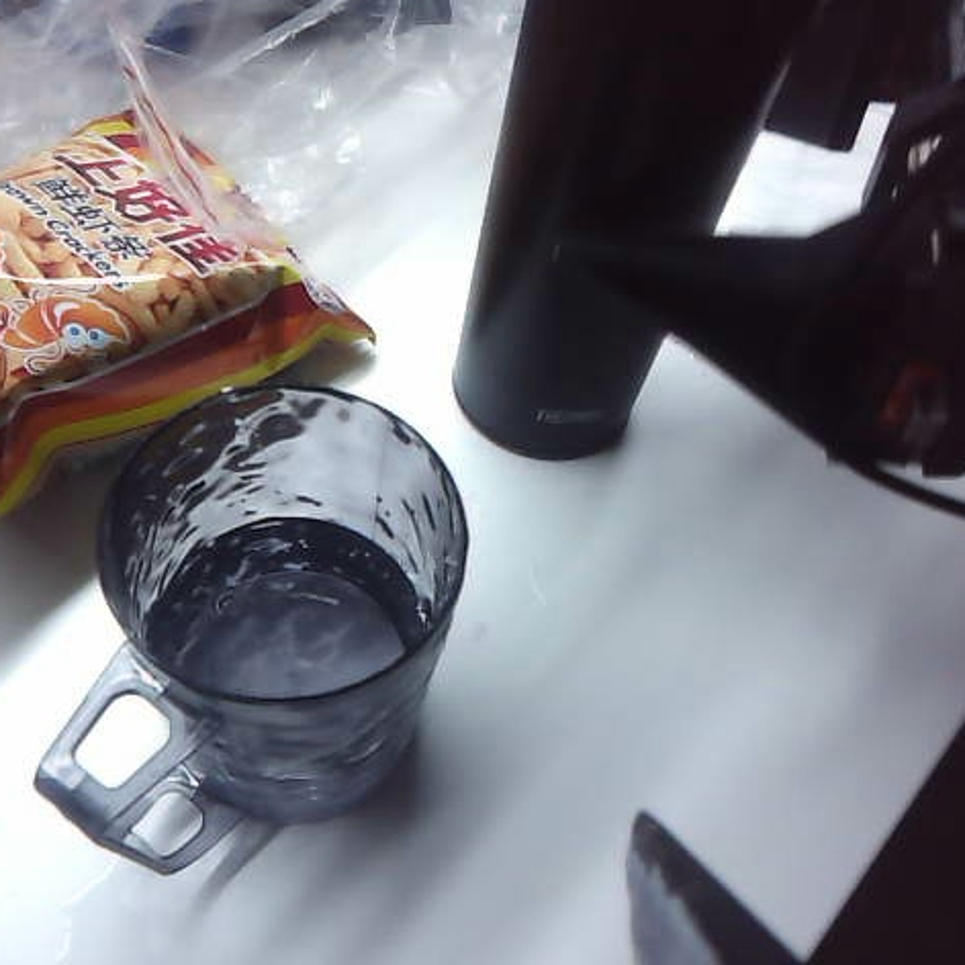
Q: Is the snack bag at [29, 332] located on the left relative to the gripper in this image?
A: yes
Q: How far ahead along the tool axis is the cup at [283, 600] from the TCP, in cm?
A: roughly 15.6 centimeters
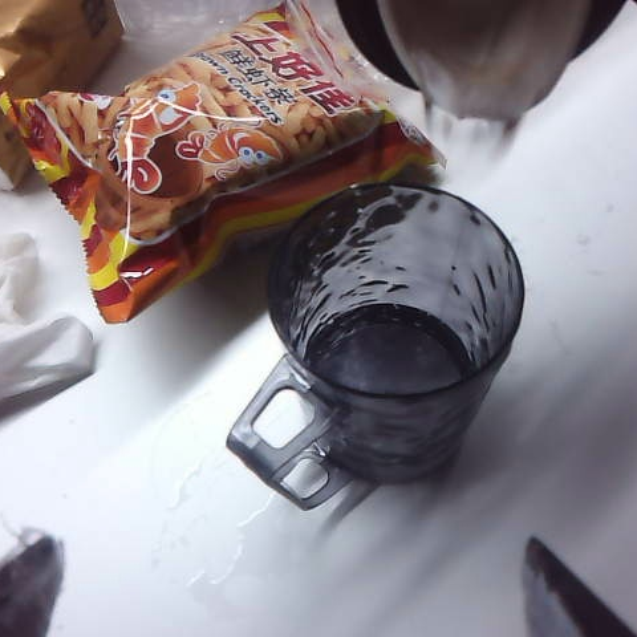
Q: Is the snack bag at [201, 147] located on the left relative to the gripper in this image?
A: yes
Q: How far ahead along the tool axis is the snack bag at [201, 147] from the TCP, in cm?
A: roughly 18.7 centimeters
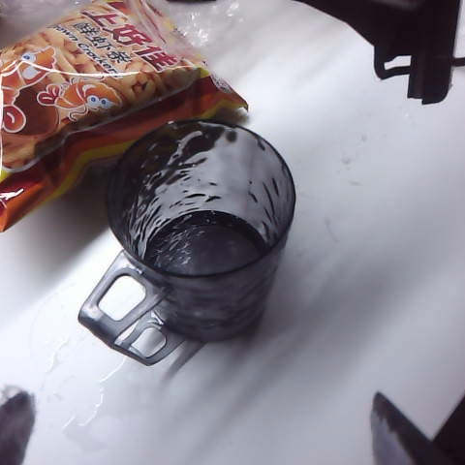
Q: Is the snack bag at [68, 92] located on the left relative to the gripper in this image?
A: yes
Q: How far ahead along the tool axis is the snack bag at [68, 92] from the TCP, in cm?
A: roughly 18.4 centimeters
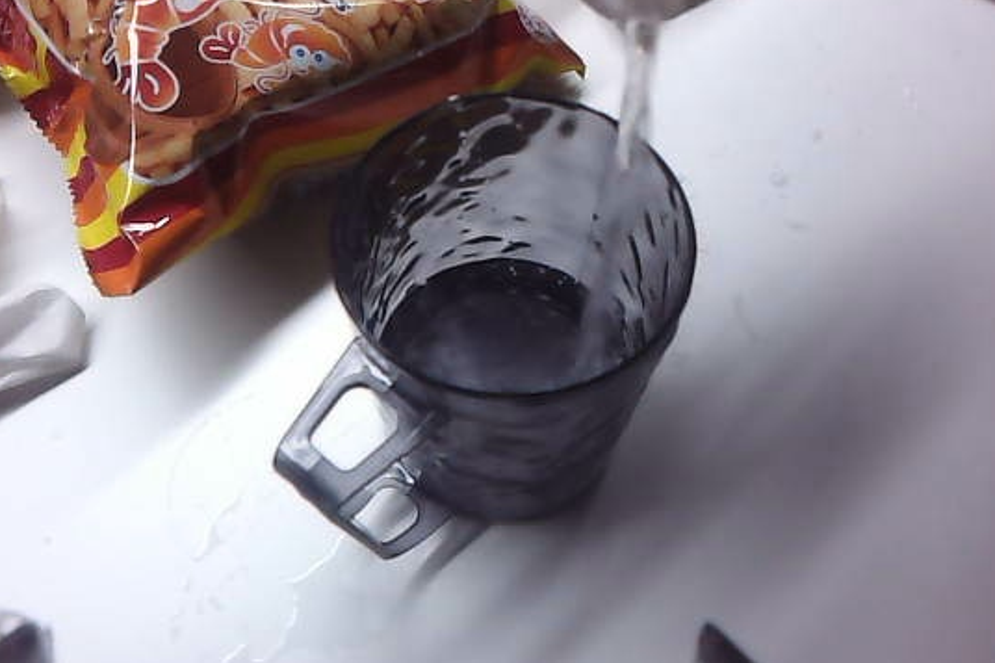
Q: Is the snack bag at [262, 49] located on the left relative to the gripper in this image?
A: yes
Q: How far ahead along the tool axis is the snack bag at [262, 49] from the TCP, in cm?
A: roughly 18.9 centimeters
